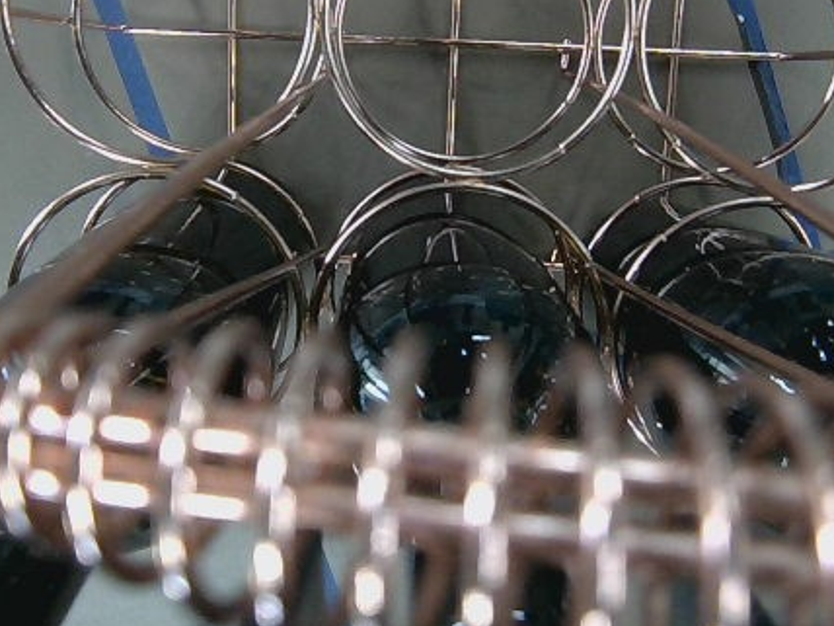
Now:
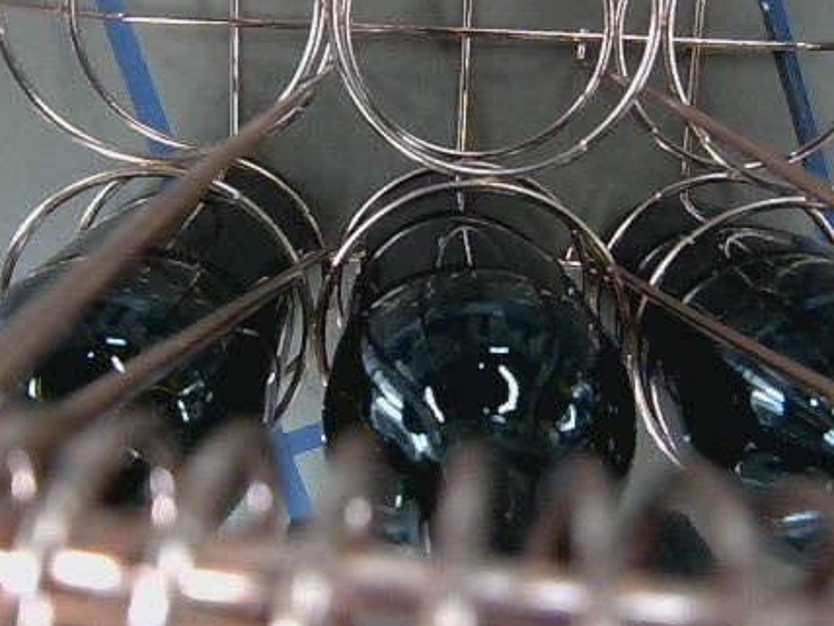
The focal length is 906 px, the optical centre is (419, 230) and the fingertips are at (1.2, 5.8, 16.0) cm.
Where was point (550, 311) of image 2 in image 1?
[530, 303]
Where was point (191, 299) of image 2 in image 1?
[192, 292]
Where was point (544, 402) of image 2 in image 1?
[522, 385]
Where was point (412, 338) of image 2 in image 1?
[398, 326]
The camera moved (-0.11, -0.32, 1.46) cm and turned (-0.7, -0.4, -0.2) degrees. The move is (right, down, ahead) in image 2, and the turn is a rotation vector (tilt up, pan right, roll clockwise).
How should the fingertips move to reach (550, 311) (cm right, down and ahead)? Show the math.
Match in image 1: (530, 303)
Lens distortion: small, but there's too little parallax to triangulate reliably
Depth ≈ 19.8 cm
Right of the camera = (x - centre x) × depth / focal length = (550 - 419) × 19.8 / 906 = 2.9 cm
Down from the camera = (y - centre y) × depth / focal length = (311 - 230) × 19.8 / 906 = 1.8 cm
From the fingertips = (right, down, depth) - fingertips = (2.9, 1.8, 19.8) - (1.2, 5.8, 16.0) = (1.7, -4.0, 3.8) cm
Would closing now pinch that exact spot? no
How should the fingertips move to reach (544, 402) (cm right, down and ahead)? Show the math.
Match in image 1: (522, 385)
Lens distortion: small
Corrected for the turn = (522, 385) rotated by (0.7, 0.4, 0.2) degrees = (528, 374)
Disparity in y = 374 - 402 = -28 px
Pixels from centre = 374 - 230 = 144 px
Depth = (focal length × move down - pixels from centre × move ahead) / disparity = (906 × (-0.32) - 144 × 1.46) / (-28) = (-289.92 - 210.24) / (-28) = -500.16 / (-28) = 17.9 cm
Right of the camera = (x - centre x) × depth / focal length = (544 - 419) × 17.9 / 906 = 2.5 cm
Down from the camera = (y - centre y) × depth / focal length = (402 - 230) × 17.9 / 906 = 3.4 cm
From the fingertips = (right, down, depth) - fingertips = (2.5, 3.4, 17.9) - (1.2, 5.8, 16.0) = (1.3, -2.4, 1.9) cm
Would closing now pinch that exact spot? no
